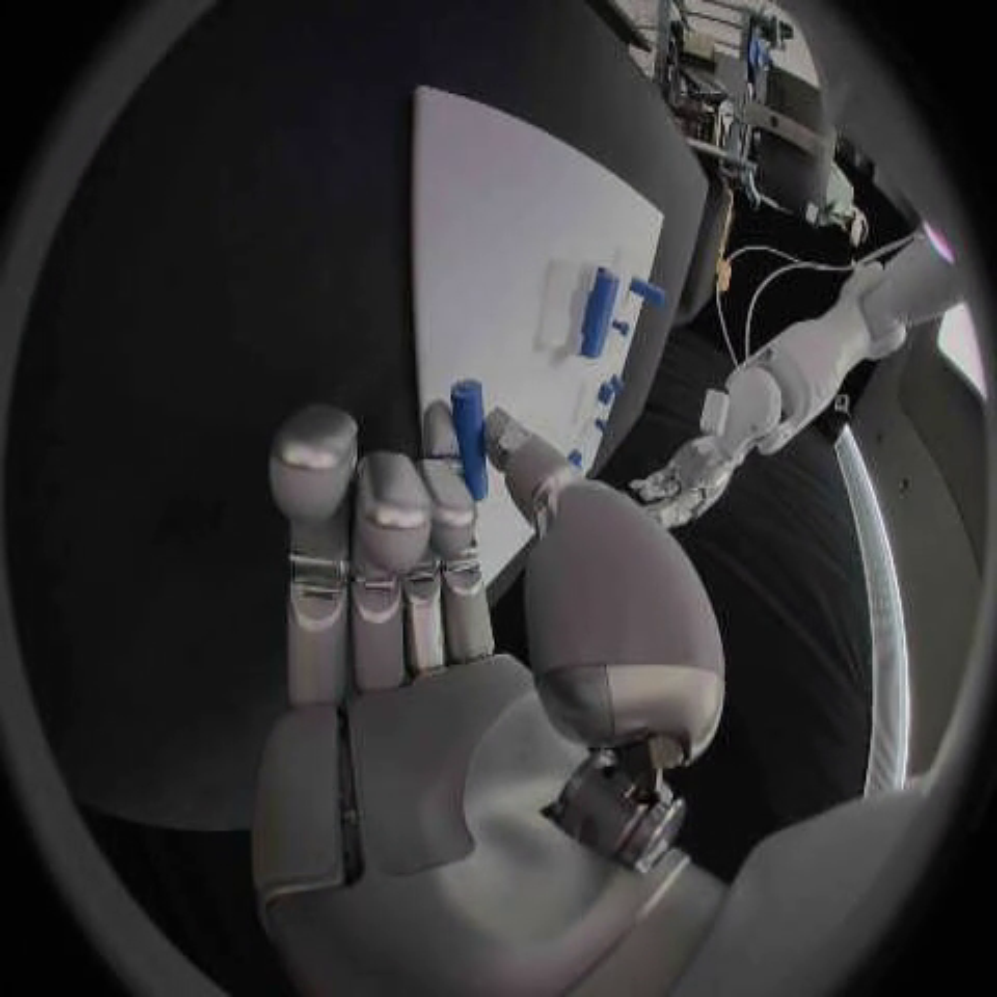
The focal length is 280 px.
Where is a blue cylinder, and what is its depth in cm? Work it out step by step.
Location: (601, 302)
Endpoints: (587, 355), (608, 272)
Size in pixels = sqrt((608 - 587)**2 + (355 - 272)**2) = 86 px
Physical size ~ 5.8 cm
Depth = focal length * physical size / size in pixels = 280 * 5.8 / 86 = 18.9 cm
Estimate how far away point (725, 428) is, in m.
0.303
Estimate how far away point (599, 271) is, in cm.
18.6
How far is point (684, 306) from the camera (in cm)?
106.5
